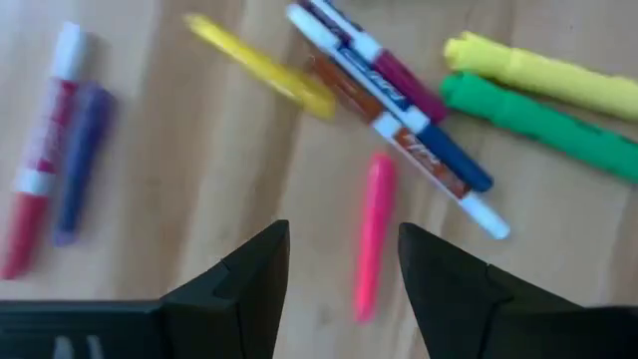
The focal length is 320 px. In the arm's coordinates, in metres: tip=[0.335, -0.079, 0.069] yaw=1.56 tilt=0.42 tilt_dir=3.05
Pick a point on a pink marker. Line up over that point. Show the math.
Pink marker: pixel (380, 192)
Going straight down, the gripper lands at: (337, 226)
Error right in the picture ~ 0.021 m
Error up in the picture ~ 0.017 m
Picture right, in the arm's axes = (cos(yaw), sin(yaw)) = (cos(1.56), sin(1.56)) = (0.011, 1.000)
Picture up, in the arm's axes = (-sin(yaw), cos(yaw)) = (-1.000, 0.011)
Move = error right * picture right + error up * picture up = 0.021 * (0.011, 1.000) + 0.017 * (-1.000, 0.011) = (-0.017, 0.021) m
Target = tip + move = (0.335, -0.079) + (-0.017, 0.021) = (0.318, -0.058) m
Length of the move = sqrt((-0.017)**2 + 0.021**2) = 0.027 m
Lined up before the move (within 0.02 m)? 0.027 >= 0.02, so no
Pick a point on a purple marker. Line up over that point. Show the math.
Purple marker: pixel (96, 101)
Going straight down, the gripper lands at: (337, 226)
Error right in the picture ~ -0.124 m
Error up in the picture ~ 0.065 m
Picture right, in the arm's axes = (cos(yaw), sin(yaw)) = (cos(1.56), sin(1.56)) = (0.011, 1.000)
Picture up, in the arm's axes = (-sin(yaw), cos(yaw)) = (-1.000, 0.011)
Move = error right * picture right + error up * picture up = -0.124 * (0.011, 1.000) + 0.065 * (-1.000, 0.011) = (-0.066, -0.123) m
Target = tip + move = (0.335, -0.079) + (-0.066, -0.123) = (0.269, -0.202) m
Length of the move = sqrt((-0.066)**2 + (-0.123)**2) = 0.140 m
Lined up before the move (within 0.02 m)? 0.140 >= 0.02, so no
